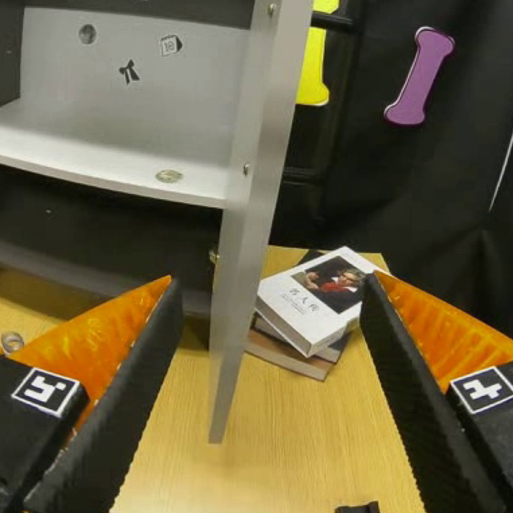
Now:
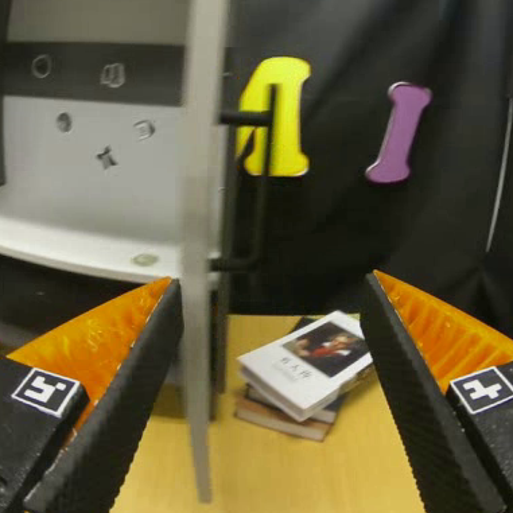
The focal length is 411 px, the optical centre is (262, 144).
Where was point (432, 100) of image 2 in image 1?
[455, 50]
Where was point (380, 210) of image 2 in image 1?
[392, 151]
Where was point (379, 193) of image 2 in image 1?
[393, 134]
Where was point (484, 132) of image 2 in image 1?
[500, 87]
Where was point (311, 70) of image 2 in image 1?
[340, 3]
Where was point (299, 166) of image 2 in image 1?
[321, 96]
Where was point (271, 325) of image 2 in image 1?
[281, 255]
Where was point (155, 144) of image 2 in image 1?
[181, 60]
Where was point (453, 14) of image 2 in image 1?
out of view
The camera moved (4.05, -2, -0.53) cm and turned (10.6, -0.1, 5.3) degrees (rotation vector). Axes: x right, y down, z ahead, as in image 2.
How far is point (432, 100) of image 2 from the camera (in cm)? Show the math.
In image 1: (455, 50)
Lens distortion: too large to triangulate
Depth by eye ≈ 101.8 cm
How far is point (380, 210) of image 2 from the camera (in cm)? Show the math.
In image 1: (392, 151)
Lens distortion: too large to triangulate
Depth by eye ≈ 105.9 cm
